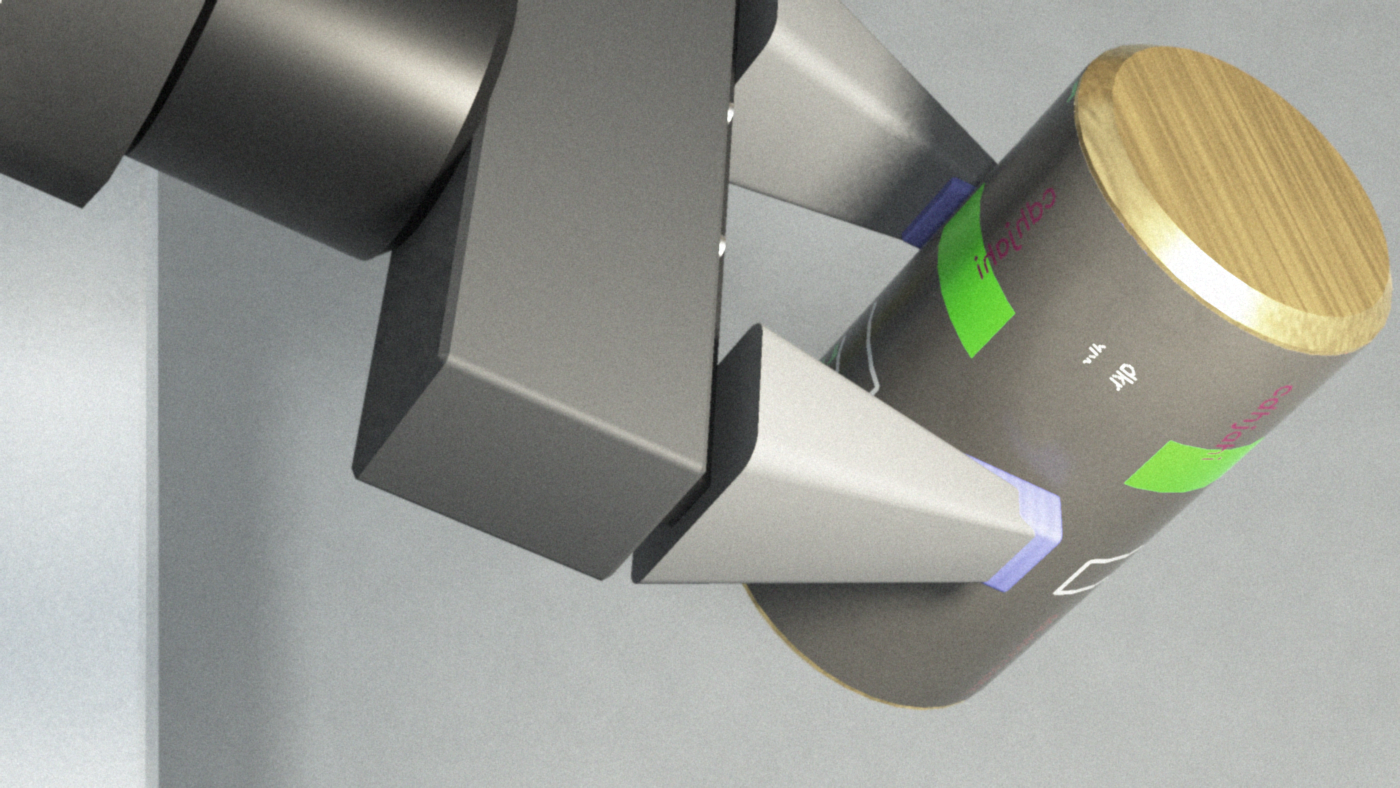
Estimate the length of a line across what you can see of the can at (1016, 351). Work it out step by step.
Actual size ≈ 6.4 cm
Edges: (917, 252), (1178, 513)
Size in the image = √((1178 - 917)² + (513 - 252)²) = 369 px
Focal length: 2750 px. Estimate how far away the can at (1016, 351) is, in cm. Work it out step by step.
Distance = focal length · actual size / size in the image = 2750 · 6.4 / 369 = 47.7 cm
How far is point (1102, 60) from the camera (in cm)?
46.2
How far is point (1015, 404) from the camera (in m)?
0.46
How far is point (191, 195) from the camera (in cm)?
168.2
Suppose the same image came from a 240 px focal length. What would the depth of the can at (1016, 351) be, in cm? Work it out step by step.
Distance = focal length · actual size / size in the image = 240 · 6.4 / 369 = 4.2 cm
